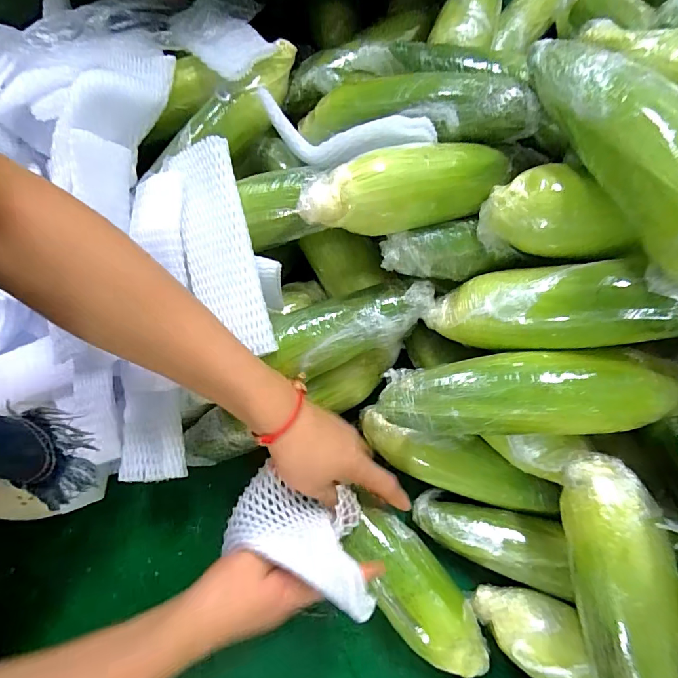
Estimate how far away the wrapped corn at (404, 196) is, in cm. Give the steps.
Opposite edges: (297, 211), (509, 162)
Physical size ~ 16.2 cm
Size in pixels = sqrt((509 - 297)**2 + (211 - 162)**2) = 218 px
Focal length ~ 430 px
Depth = focal length * physical size / size in pixels = 430 * 16.2 / 218 = 32.0 cm
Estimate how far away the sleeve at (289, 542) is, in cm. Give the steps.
Opposite edges: (224, 531), (375, 606)
Physical size ~ 13.1 cm
Size in pixels = sqrt((375 - 224)**2 + (606 - 531)**2) = 169 px
Depth = focal length * physical size / size in pixels = 430 * 13.1 / 169 = 33.3 cm
